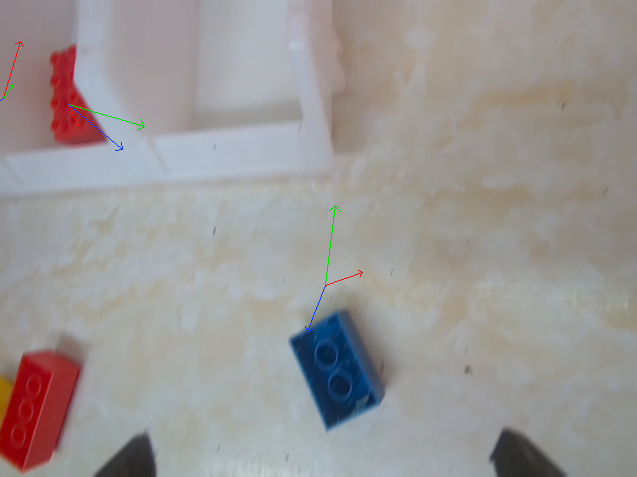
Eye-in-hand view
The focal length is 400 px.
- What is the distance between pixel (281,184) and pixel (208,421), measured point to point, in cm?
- 14.7 cm
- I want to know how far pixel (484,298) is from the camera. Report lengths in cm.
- 21.3 cm
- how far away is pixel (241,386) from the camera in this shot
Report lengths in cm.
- 25.1 cm
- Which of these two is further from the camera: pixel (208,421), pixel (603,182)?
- Pixel (208,421)
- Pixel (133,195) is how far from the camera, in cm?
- 29.2 cm
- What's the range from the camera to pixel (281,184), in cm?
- 25.6 cm
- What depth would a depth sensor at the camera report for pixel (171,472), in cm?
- 26.1 cm
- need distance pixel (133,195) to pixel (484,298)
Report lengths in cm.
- 24.3 cm
